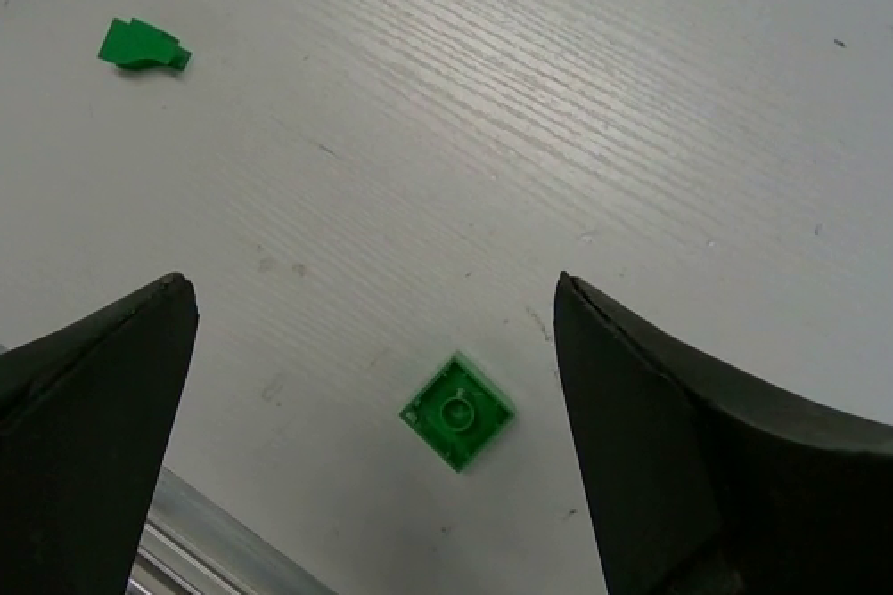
Only counting the approach direction, the green brick at (460, 412) is forward of the fingertip plane by 3cm.
In this image, the green brick at (460, 412) sits on the gripper's right.
